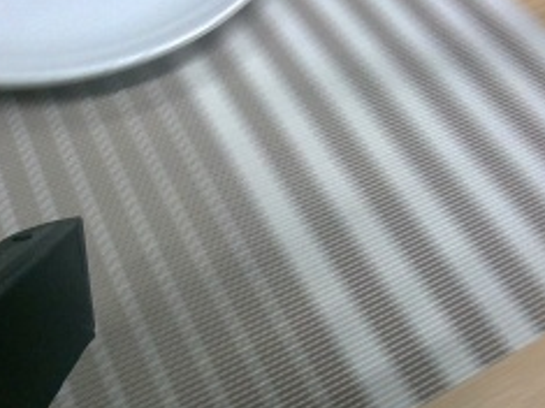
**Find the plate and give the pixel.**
column 28, row 1

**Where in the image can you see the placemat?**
column 309, row 202

